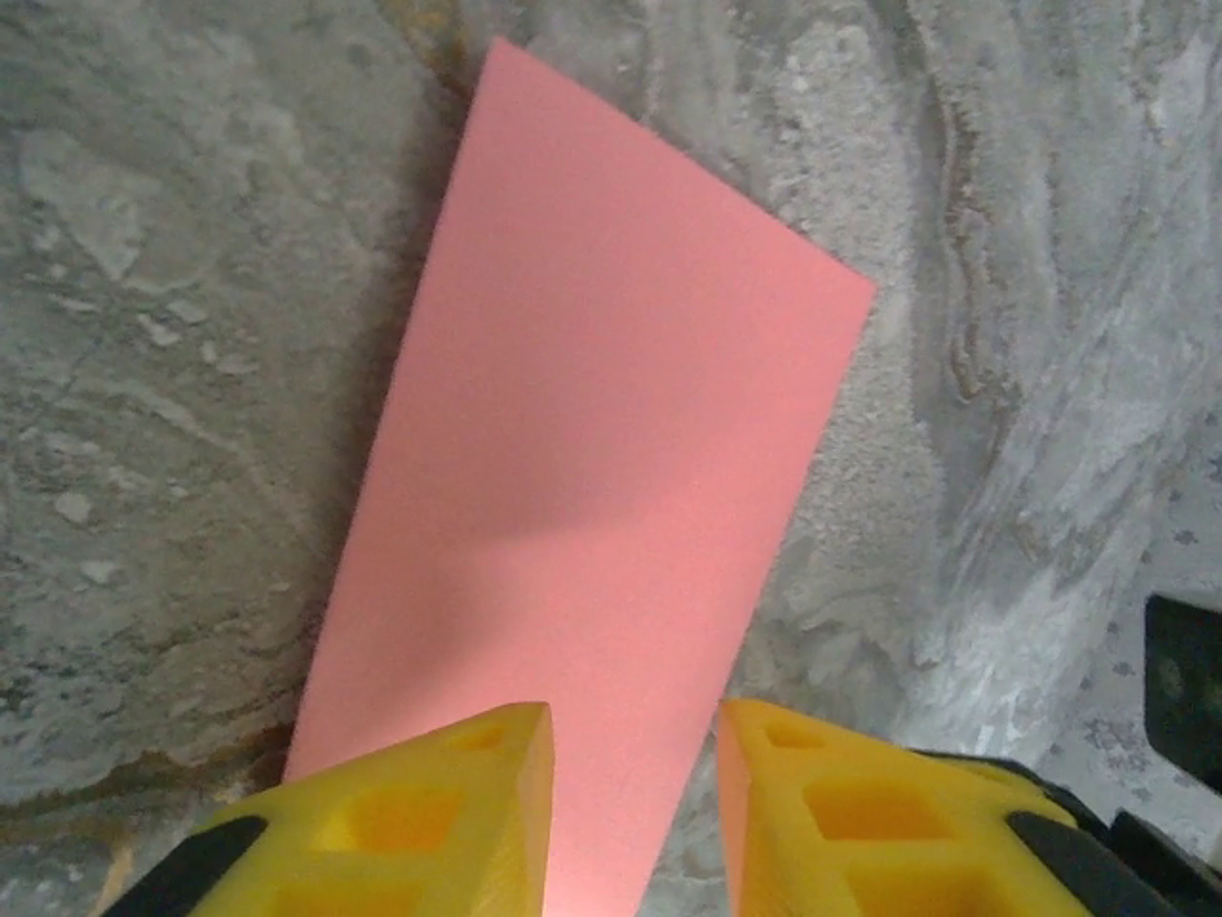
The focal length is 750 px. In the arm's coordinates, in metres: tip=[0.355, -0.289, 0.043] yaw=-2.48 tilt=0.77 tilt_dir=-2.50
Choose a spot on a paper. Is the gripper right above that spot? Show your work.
Paper: pixel (594, 440)
Going straight down, the gripper lands at: (510, 644)
Offset right in the image ≈ 0.017 m
Offset up in the image ≈ 0.028 m
Image right, in the arm's axes = (cos(yaw), sin(yaw)) = (cos(-2.48), sin(-2.48)) = (-0.789, -0.614)
Image up, in the arm's axes = (-sin(yaw), cos(yaw)) = (0.614, -0.789)
Move = offset right · image right + offset up · image up = 0.017 · (-0.789, -0.614) + 0.028 · (0.614, -0.789) = (0.004, -0.033) m
Target = tip + move = (0.355, -0.289) + (0.004, -0.033) = (0.359, -0.322) m
Length of the move = √(0.004² + (-0.033)²) = 0.033 m
Lined up (within 0.02 m)? 0.033 ≥ 0.02, so no
